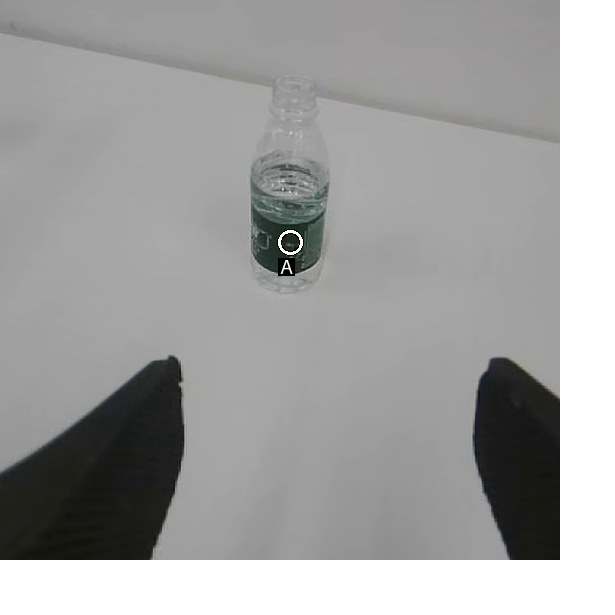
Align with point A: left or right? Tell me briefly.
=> For point A, it's left.
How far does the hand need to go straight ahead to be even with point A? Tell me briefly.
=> 30.0 cm along the approach axis.
